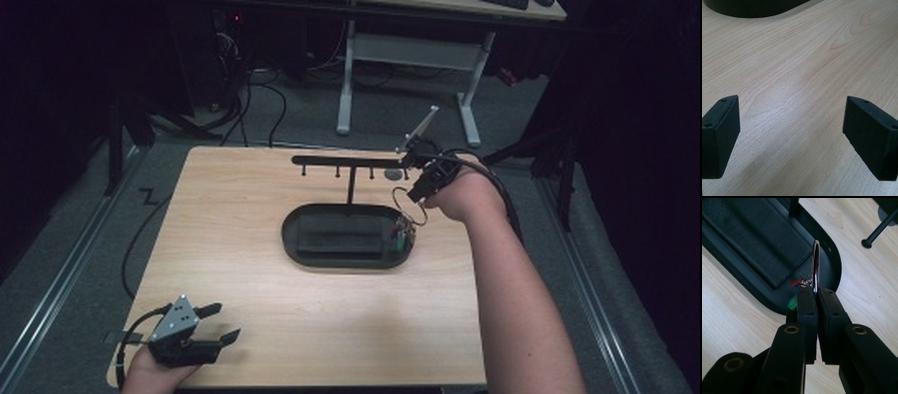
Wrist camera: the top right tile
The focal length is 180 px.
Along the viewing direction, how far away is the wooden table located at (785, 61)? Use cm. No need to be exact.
19 cm.
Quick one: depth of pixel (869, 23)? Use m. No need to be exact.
0.26 m.
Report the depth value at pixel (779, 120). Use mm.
141 mm.
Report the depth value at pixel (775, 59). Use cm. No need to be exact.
19 cm.
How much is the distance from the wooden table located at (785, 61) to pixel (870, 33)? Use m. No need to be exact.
0.13 m.
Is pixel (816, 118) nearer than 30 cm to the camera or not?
Yep.
